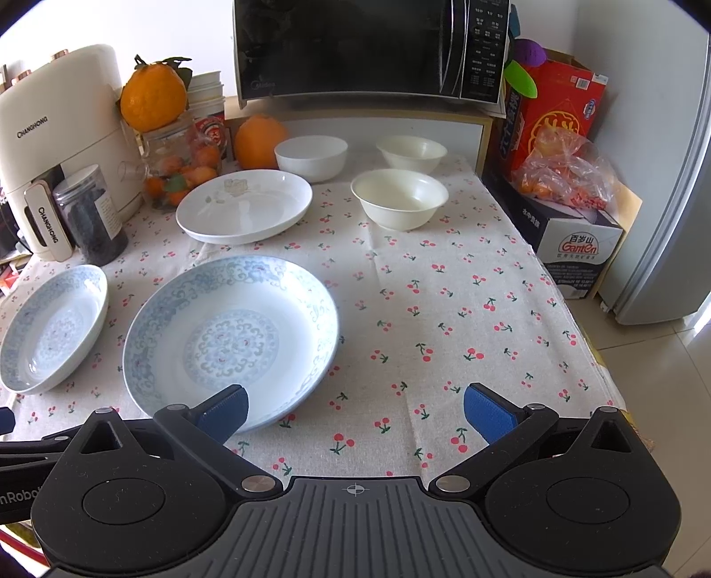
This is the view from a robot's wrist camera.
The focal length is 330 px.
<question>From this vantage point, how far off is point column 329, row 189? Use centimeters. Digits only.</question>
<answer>45.0</answer>
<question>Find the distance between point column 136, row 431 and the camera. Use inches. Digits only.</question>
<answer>2.8</answer>
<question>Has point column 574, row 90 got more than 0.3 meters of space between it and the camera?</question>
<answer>Yes.</answer>
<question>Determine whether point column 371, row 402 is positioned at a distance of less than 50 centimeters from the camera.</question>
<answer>Yes.</answer>
